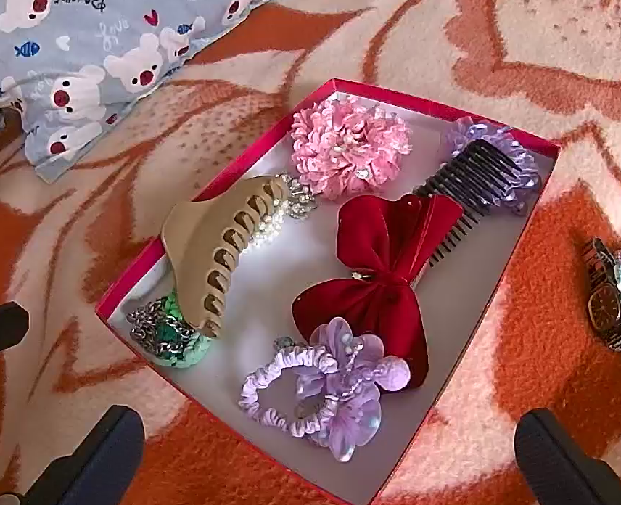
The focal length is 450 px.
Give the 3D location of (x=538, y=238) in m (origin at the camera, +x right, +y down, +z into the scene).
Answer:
(0.157, -0.012, 0.282)

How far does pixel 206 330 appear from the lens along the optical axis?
25.6 cm

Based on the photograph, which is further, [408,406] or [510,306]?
[510,306]

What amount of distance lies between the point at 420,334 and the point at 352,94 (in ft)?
0.799

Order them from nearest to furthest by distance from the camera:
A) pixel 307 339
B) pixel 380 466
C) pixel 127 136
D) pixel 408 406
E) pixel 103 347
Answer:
pixel 380 466 → pixel 408 406 → pixel 307 339 → pixel 103 347 → pixel 127 136

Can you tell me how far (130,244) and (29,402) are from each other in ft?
0.484

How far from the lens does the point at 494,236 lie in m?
0.280

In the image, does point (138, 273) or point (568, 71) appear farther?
point (568, 71)

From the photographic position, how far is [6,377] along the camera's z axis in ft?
0.982

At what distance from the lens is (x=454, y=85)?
0.390 meters

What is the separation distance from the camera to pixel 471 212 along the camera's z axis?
28.6 centimetres

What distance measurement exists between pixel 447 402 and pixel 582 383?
0.293ft

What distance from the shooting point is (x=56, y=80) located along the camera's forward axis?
1.340ft

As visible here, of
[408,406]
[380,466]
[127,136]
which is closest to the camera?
[380,466]

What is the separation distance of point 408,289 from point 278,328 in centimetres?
8.2

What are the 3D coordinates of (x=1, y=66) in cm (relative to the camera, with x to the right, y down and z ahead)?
(-34.8, -21.5, 38.4)

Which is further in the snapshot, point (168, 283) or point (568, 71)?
point (568, 71)

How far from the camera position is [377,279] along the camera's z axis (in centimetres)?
25.8

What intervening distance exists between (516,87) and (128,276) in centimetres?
37.4

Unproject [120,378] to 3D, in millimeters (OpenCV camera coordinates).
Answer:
(-123, 79, 262)

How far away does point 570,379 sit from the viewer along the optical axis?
230 millimetres

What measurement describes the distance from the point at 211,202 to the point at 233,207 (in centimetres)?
1.7

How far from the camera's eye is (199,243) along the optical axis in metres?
0.276
